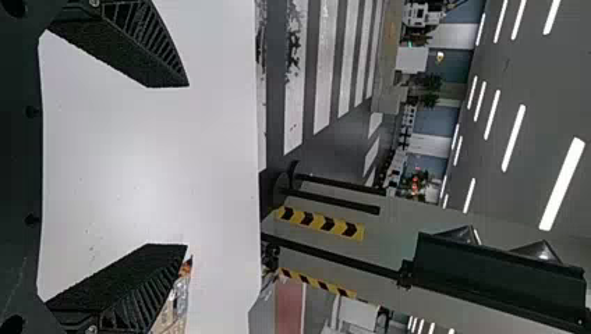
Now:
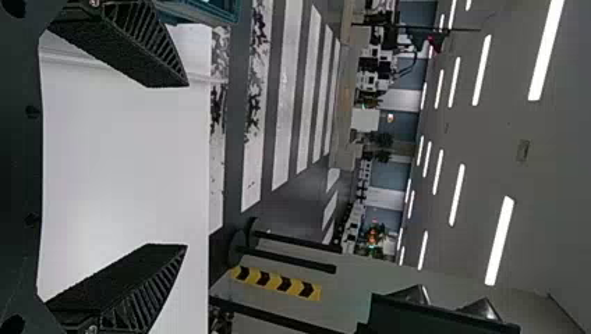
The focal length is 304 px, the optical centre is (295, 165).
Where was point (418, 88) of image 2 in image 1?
[475, 21]
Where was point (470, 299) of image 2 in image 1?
[524, 242]
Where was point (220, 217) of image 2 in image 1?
[264, 159]
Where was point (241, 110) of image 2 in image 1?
[281, 48]
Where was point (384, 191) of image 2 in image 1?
[428, 137]
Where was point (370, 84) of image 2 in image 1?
[418, 18]
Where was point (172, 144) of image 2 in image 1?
[218, 55]
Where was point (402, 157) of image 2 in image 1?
[450, 101]
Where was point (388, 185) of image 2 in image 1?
[433, 131]
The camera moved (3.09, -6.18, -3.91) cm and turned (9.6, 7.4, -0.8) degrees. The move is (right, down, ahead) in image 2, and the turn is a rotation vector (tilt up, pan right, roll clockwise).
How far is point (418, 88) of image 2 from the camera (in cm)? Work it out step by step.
In image 1: (475, 21)
Lens distortion: small
Without the rotation = (475, 21) rotated by (-9.6, -7.4, 0.8) degrees = (418, 88)
Parallax in x = 418 - 418 = 0 px, too small to triangulate
Depth by eye ≈ 1359.3 cm
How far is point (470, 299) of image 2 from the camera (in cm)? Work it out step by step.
In image 1: (524, 242)
Lens distortion: small
Without the rotation = (524, 242) rotated by (-9.6, -7.4, 0.8) degrees = (477, 293)
Parallax in x = 477 - 470 = 7 px, too small to triangulate
Depth by eye ≈ 247.9 cm
